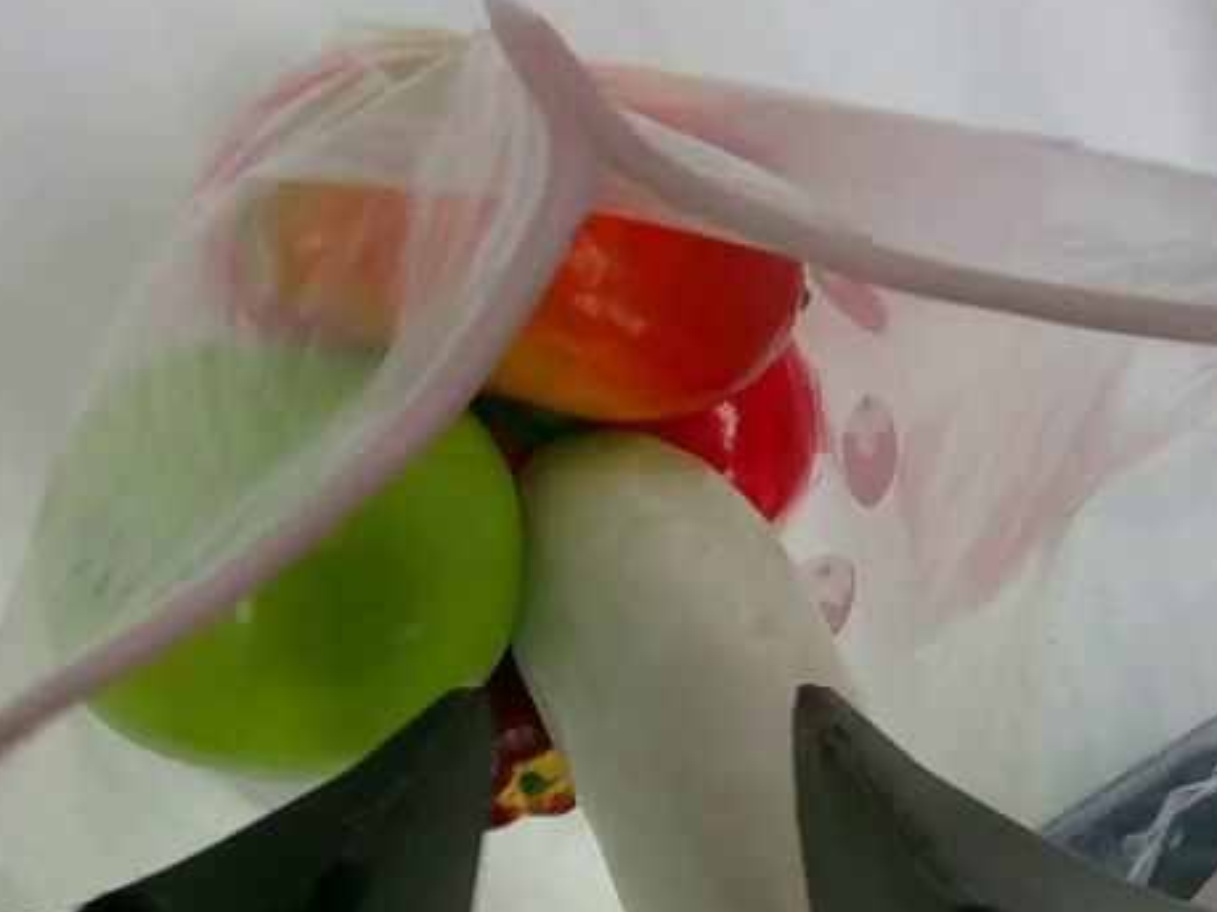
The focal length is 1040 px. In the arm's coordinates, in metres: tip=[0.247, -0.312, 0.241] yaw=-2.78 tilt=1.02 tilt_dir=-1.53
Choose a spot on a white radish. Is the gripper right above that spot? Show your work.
White radish: at (703, 687)
Spot straight below the gripper: (346, 680)
Gap right in the picture ≈ 0.020 m
Gap up in the picture ≈ 0.003 m
Picture right, in the arm's axes = (cos(yaw), sin(yaw)) = (cos(-2.78), sin(-2.78)) = (-0.935, -0.354)
Picture up, in the arm's axes = (-sin(yaw), cos(yaw)) = (0.354, -0.935)
Move = gap right × picture right + gap up × picture up = 0.020 × (-0.935, -0.354) + 0.003 × (0.354, -0.935) = (-0.018, -0.010) m
Target = tip + move = (0.247, -0.312) + (-0.018, -0.010) = (0.229, -0.322) m
Distance to move = √((-0.018)² + (-0.010)²) = 0.021 m
Lined up (within 0.02 m)? 0.021 ≥ 0.02, so no
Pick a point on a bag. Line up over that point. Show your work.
Bag: at (985, 383)
Spot straight below the gripper: (346, 680)
Gap right in the picture ≈ 0.280 m
Gap up in the picture ≈ 0.130 m
Picture right, in the arm's axes = (cos(yaw), sin(yaw)) = (cos(-2.78), sin(-2.78)) = (-0.935, -0.354)
Picture up, in the arm's axes = (-sin(yaw), cos(yaw)) = (0.354, -0.935)
Move = gap right × picture right + gap up × picture up = 0.280 × (-0.935, -0.354) + 0.130 × (0.354, -0.935) = (-0.216, -0.221) m
Target = tip + move = (0.247, -0.312) + (-0.216, -0.221) = (0.031, -0.533) m
Distance to move = √((-0.216)² + (-0.221)²) = 0.309 m
Lined up before the move (within 0.02 m)? 0.309 ≥ 0.02, so no
